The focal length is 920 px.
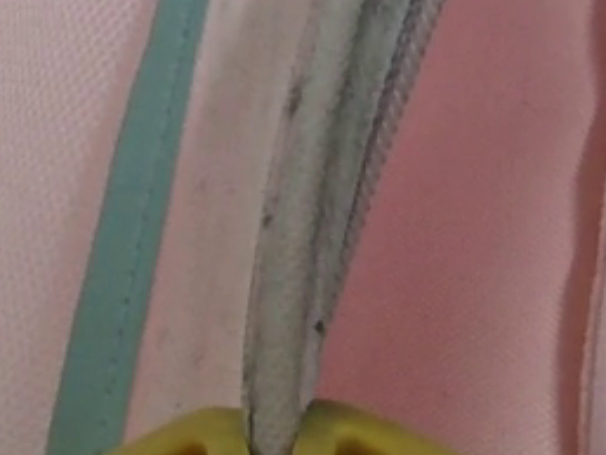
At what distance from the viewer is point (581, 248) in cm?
14.5

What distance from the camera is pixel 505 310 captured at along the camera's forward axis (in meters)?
0.148

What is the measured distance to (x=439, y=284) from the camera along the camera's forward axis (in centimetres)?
15.2

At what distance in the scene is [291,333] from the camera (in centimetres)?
8.9

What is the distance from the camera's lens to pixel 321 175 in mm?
91

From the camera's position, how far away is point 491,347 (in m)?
0.147

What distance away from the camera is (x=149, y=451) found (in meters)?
0.083

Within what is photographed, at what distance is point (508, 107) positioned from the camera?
0.154 meters

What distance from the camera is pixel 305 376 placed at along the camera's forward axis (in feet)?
0.291
